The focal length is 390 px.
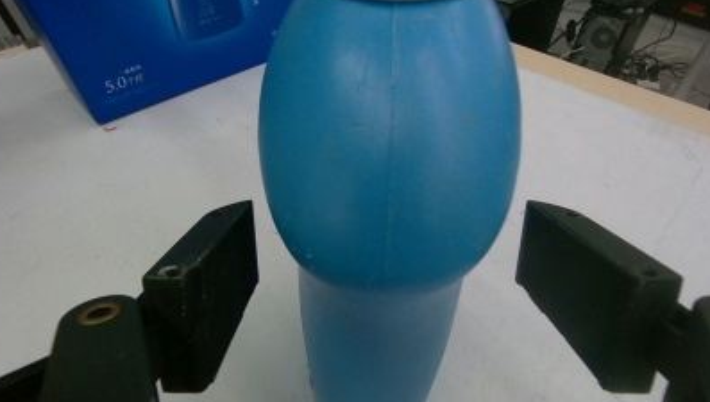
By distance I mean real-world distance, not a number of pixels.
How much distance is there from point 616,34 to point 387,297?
64.36 inches

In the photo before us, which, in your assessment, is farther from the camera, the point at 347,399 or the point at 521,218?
the point at 521,218

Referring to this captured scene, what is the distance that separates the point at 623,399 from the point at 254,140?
288 mm

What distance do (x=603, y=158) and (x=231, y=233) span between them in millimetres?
314

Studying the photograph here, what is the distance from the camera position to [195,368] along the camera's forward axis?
0.07 meters

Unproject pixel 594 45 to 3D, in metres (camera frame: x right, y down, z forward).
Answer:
(0.853, -0.554, 1.384)

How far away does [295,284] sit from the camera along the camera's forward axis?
0.22 meters

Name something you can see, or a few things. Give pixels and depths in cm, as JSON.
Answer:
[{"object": "white sheet", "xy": [81, 211], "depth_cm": 26.4}, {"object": "bottle", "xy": [388, 142], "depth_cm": 5.5}, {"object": "box", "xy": [151, 43], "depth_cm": 32.8}]

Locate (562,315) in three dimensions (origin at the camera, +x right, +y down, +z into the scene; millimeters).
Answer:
(45, 25, 85)

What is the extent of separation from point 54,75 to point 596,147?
521mm

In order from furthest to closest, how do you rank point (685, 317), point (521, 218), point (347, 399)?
point (521, 218) → point (347, 399) → point (685, 317)

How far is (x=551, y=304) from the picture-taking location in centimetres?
8.9

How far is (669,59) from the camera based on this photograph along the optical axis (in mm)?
1529

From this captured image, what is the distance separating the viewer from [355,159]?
6.8 cm

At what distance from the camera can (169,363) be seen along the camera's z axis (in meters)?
0.07

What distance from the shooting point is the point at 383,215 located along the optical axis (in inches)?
2.78

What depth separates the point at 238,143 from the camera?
31.7 cm

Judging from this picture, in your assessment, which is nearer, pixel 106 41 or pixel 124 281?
pixel 124 281
